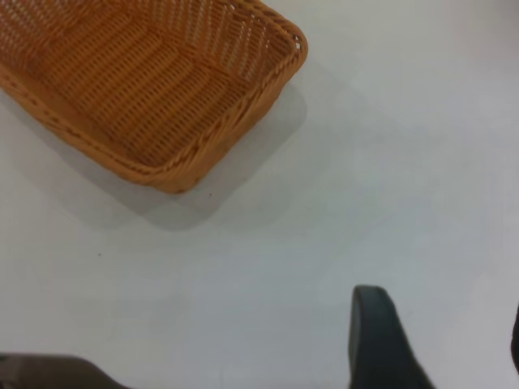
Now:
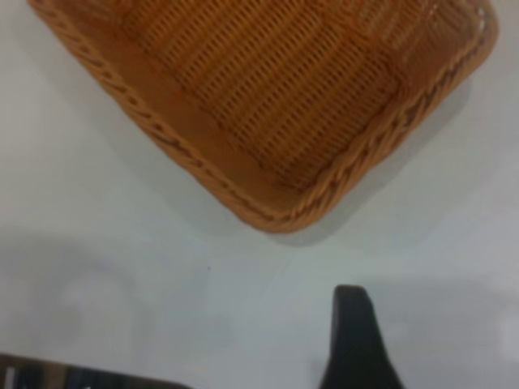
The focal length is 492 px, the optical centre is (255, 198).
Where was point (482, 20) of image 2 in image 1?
[297, 43]
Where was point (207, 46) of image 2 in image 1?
[100, 83]
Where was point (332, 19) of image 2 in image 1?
[200, 63]
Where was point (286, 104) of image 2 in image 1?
[167, 121]
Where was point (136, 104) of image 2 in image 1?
[37, 104]
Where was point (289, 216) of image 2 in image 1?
[161, 170]
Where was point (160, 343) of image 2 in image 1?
[55, 323]
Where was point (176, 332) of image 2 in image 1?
[70, 312]
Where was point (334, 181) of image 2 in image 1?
[196, 145]
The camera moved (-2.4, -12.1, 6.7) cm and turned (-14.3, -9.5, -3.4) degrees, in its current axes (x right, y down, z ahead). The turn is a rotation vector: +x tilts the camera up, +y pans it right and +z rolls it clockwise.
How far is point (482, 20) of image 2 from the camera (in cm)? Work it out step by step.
Match in image 1: (297, 43)
Lens distortion: small
Without the rotation = (297, 43) rotated by (14.3, 9.5, 3.4) degrees = (407, -109)
Disparity in y = -109 - 20 = -129 px
Pixels from centre = -109 - 198 = -307 px
Depth = (focal length * move down - pixels from centre * move ahead) / disparity = (492 * (-12.1) - (-307) * 6.7) / (-129) = (-5953.2 - (-2056.9)) / (-129) = -3896.3 / (-129) = 30.2 cm
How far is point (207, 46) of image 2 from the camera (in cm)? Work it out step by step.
Match in image 1: (100, 83)
Lens distortion: small
Without the rotation = (100, 83) rotated by (14.3, 9.5, 3.4) degrees = (187, -58)
Disparity in y = -58 - 46 = -104 px
Pixels from centre = -58 - 198 = -256 px
Depth = (focal length * move down - pixels from centre * move ahead) / disparity = (492 * (-12.1) - (-256) * 6.7) / (-104) = (-5953.2 - (-1715.2)) / (-104) = -4238 / (-104) = 40.8 cm
